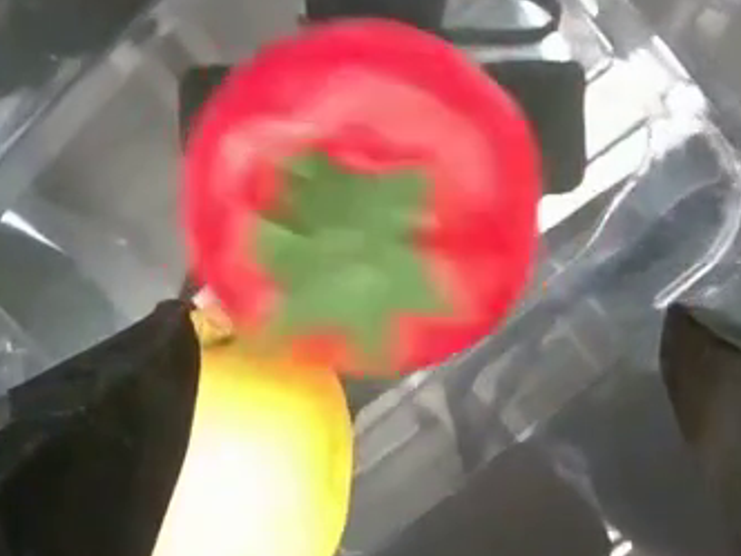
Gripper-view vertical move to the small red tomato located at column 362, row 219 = Up
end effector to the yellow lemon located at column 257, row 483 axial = 2.1 centimetres
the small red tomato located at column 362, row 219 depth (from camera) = 11.8 centimetres
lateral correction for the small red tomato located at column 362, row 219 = Left
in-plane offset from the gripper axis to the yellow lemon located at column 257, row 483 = 3.3 centimetres left, 4.6 centimetres down
